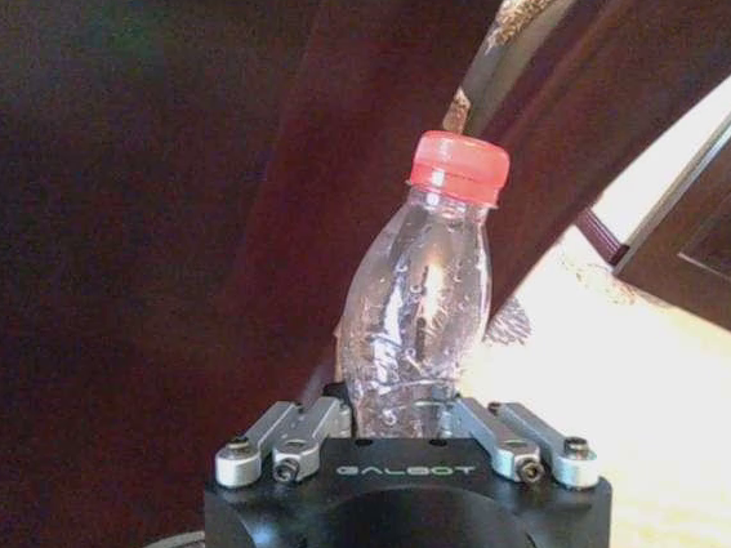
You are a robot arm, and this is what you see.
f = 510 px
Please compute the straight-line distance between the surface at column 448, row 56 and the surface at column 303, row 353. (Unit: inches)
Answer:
The actual distance between the surface at column 448, row 56 and the surface at column 303, row 353 is close to 18 in.
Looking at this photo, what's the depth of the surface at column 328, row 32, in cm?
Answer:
Seen from the camera, the surface at column 328, row 32 lies at a depth of 57 cm.
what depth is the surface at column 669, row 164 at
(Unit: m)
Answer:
The z-distance from the camera to the surface at column 669, row 164 is 1.77 m.
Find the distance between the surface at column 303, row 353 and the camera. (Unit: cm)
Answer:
Relative to the camera, the surface at column 303, row 353 sits at a depth of 78 cm.
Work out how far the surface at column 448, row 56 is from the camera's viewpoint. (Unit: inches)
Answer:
The surface at column 448, row 56 lies at roughly 23 in from the camera.
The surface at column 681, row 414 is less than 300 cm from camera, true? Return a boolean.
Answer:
true
